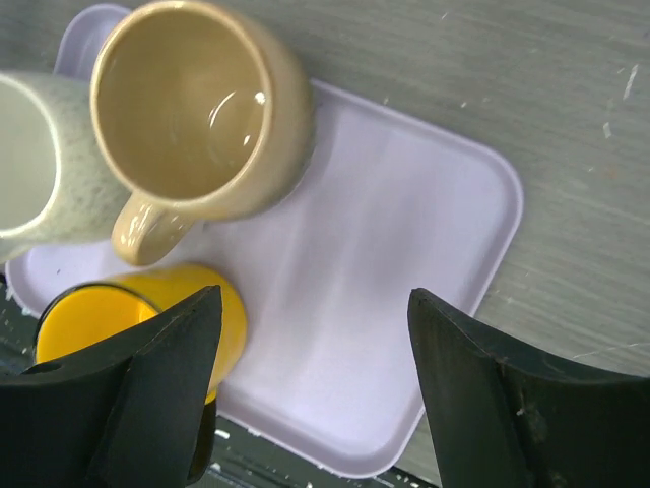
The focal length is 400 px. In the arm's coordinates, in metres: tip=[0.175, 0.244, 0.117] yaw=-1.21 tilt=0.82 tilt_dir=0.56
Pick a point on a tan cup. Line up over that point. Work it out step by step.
Tan cup: at (201, 106)
Spot straight below the gripper: (350, 265)
Offset right in the picture: about -0.081 m
Offset up in the picture: about 0.092 m
Picture right, in the arm's axes = (cos(yaw), sin(yaw)) = (cos(-1.21), sin(-1.21)) = (0.353, -0.936)
Picture up, in the arm's axes = (-sin(yaw), cos(yaw)) = (0.936, 0.353)
Move = offset right * picture right + offset up * picture up = -0.081 * (0.353, -0.936) + 0.092 * (0.936, 0.353) = (0.058, 0.108) m
Target = tip + move = (0.175, 0.244) + (0.058, 0.108) = (0.233, 0.352) m
Length of the move = sqrt(0.058^2 + 0.108^2) = 0.123 m
Lined up before the move (within 0.02 m)? 0.123 >= 0.02, so no
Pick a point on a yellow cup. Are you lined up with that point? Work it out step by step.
Yellow cup: at (114, 304)
Spot straight below the gripper: (350, 265)
Offset right in the picture: about -0.104 m
Offset up in the picture: about -0.013 m
Picture right, in the arm's axes = (cos(yaw), sin(yaw)) = (cos(-1.21), sin(-1.21)) = (0.353, -0.936)
Picture up, in the arm's axes = (-sin(yaw), cos(yaw)) = (0.936, 0.353)
Move = offset right * picture right + offset up * picture up = -0.104 * (0.353, -0.936) + (-0.013) * (0.936, 0.353) = (-0.049, 0.093) m
Target = tip + move = (0.175, 0.244) + (-0.049, 0.093) = (0.126, 0.337) m
Length of the move = sqrt((-0.049)^2 + 0.093^2) = 0.105 m
Lined up (within 0.02 m)? 0.105 >= 0.02, so no
